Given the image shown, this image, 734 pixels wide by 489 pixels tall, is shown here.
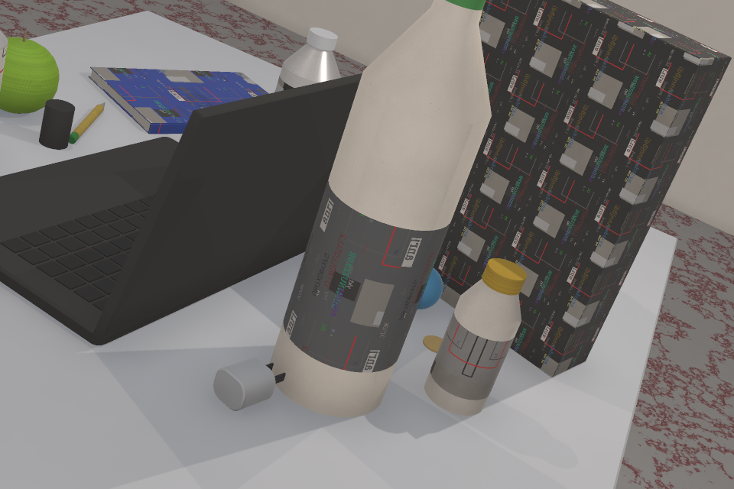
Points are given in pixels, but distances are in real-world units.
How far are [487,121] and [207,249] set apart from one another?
23.1 cm

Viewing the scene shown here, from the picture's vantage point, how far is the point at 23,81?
970 mm

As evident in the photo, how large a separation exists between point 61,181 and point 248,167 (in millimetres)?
247

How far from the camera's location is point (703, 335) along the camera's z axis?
3.18 m

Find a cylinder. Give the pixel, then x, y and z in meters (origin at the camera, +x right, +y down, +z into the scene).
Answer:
(56,124), at (-0.285, -0.111, 0.956)

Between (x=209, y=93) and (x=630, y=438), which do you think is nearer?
(x=209, y=93)

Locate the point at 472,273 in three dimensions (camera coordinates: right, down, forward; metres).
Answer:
(0.093, 0.026, 0.914)

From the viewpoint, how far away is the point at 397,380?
31.60 inches

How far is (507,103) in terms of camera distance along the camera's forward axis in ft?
2.84

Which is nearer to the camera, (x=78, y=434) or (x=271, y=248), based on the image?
(x=78, y=434)

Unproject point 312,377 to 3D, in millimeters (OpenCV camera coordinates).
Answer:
(-38, 92, 724)

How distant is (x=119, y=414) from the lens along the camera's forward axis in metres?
0.67

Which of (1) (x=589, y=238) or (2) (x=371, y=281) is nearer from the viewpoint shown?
(2) (x=371, y=281)

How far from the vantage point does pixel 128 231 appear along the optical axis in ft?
2.79

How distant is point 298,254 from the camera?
92.8 centimetres

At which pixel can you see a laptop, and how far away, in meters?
[195, 219], 0.709 meters

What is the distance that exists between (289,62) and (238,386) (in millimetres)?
471

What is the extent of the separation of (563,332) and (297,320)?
0.26 m

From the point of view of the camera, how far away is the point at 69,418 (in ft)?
2.13
